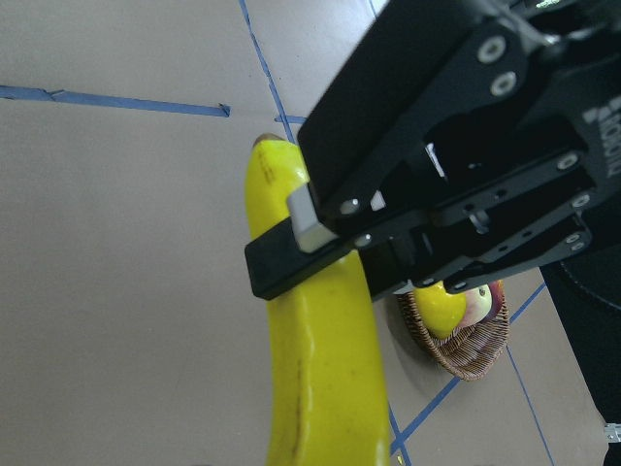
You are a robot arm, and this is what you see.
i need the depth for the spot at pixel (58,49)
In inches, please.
Roughly 14.0 inches from the viewpoint.
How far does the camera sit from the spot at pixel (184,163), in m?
Somewhere near 0.411 metres.
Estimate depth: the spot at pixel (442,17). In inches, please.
Looks like 3.2 inches.
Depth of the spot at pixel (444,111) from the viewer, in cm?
Approximately 9.2 centimetres.
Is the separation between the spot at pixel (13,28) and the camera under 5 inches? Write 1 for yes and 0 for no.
0
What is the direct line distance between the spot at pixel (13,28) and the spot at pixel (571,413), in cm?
Straight line: 112.8 centimetres.
